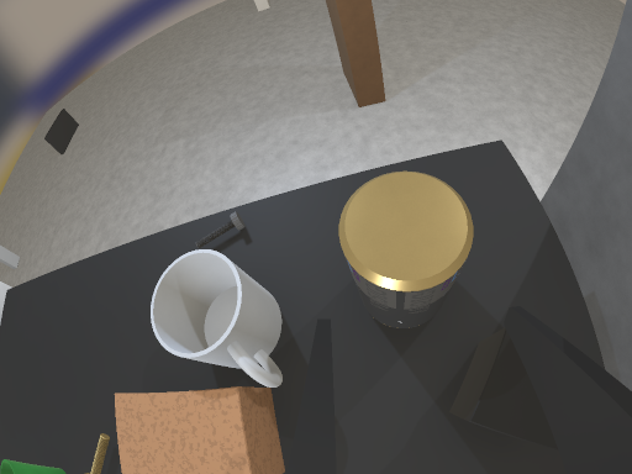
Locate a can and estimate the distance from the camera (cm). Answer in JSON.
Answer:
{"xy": [405, 245], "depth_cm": 14.9}

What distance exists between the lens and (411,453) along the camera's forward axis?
0.604 feet

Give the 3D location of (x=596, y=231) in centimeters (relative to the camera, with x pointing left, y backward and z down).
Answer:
(-40.4, -30.8, -0.8)

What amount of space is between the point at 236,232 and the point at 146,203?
1.39 meters

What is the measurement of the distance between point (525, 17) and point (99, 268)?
286.0cm

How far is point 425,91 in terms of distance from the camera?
1317 mm

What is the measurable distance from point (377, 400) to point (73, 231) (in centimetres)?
211.7

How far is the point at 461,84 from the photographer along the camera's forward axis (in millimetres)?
1293

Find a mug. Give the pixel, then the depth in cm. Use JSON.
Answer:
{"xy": [207, 311], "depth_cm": 27.9}

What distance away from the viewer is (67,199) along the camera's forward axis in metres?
1.78

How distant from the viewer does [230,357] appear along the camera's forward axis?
0.674 feet

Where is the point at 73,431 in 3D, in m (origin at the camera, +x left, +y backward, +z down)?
(0.312, -0.247, 0.250)

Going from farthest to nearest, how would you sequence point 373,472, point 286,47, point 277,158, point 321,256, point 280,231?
point 286,47 > point 277,158 > point 280,231 > point 321,256 > point 373,472

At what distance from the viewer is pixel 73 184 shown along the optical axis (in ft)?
6.05

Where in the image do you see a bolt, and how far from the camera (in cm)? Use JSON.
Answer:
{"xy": [222, 230], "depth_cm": 31.1}

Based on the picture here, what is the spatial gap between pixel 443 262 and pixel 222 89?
202.0cm

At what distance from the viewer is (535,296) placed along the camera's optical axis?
21.2 cm

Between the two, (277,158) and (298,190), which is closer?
(298,190)

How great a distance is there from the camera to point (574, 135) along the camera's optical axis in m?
1.00

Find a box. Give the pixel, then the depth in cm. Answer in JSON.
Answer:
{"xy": [199, 432], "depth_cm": 17.2}

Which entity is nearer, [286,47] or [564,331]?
[564,331]
